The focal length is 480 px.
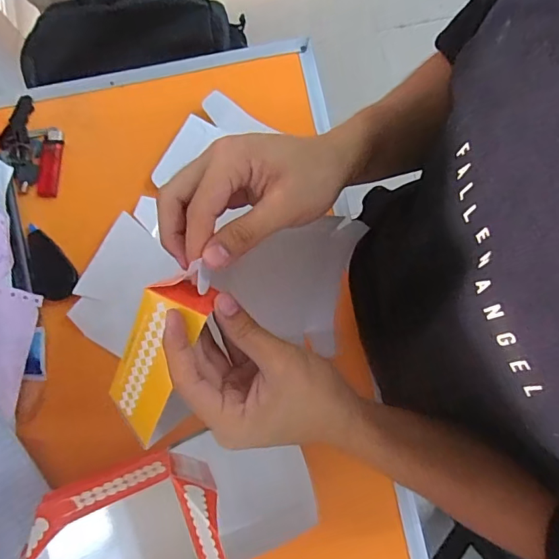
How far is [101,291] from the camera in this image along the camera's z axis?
0.527 m

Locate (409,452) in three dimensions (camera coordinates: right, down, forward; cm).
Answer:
(8.6, 11.5, 31.5)

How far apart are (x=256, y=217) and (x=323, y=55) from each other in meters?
2.262

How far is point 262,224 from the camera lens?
283 mm

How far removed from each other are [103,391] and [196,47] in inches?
19.05

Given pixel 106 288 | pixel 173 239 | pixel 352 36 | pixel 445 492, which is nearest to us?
pixel 173 239

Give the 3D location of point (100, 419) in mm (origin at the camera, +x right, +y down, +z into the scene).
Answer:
(-185, 145, 493)

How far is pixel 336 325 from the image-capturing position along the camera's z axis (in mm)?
505

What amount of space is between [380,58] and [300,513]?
232.3 centimetres

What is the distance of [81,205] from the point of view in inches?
22.88

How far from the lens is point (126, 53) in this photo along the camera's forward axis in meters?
0.655

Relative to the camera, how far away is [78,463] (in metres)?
0.479

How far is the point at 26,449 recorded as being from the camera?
1.592 ft

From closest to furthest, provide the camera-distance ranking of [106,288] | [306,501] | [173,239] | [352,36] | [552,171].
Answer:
1. [552,171]
2. [173,239]
3. [306,501]
4. [106,288]
5. [352,36]

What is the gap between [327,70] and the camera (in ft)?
7.603

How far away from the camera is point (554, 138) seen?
205 mm

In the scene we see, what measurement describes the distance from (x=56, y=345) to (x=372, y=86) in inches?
88.19

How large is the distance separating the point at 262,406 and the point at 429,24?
2432mm

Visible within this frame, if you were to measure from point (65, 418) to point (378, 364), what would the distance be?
1.084 feet

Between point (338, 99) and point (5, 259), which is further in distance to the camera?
point (338, 99)

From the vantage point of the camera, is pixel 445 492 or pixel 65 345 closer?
pixel 445 492

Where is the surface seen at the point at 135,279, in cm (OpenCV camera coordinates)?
(-16.2, 0.0, 53.7)

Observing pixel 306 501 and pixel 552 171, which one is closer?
pixel 552 171
